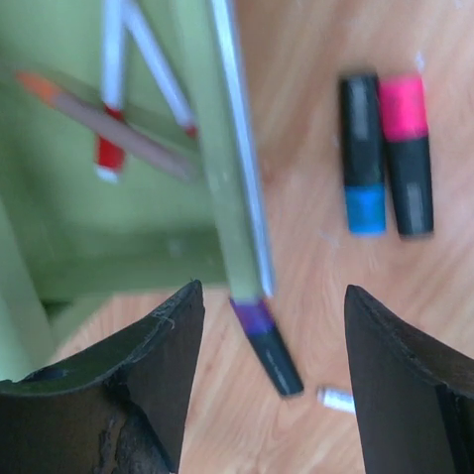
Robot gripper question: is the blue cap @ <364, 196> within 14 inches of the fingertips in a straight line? Yes.
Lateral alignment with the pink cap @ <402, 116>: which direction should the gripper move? Right.
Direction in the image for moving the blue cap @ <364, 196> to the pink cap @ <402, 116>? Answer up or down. Up.
